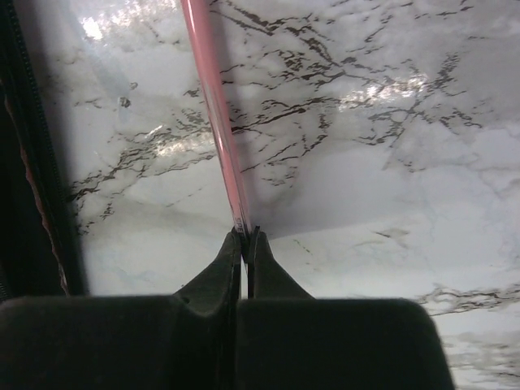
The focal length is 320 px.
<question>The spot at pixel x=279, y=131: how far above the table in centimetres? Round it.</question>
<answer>0</answer>
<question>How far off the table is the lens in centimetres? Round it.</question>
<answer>11</answer>
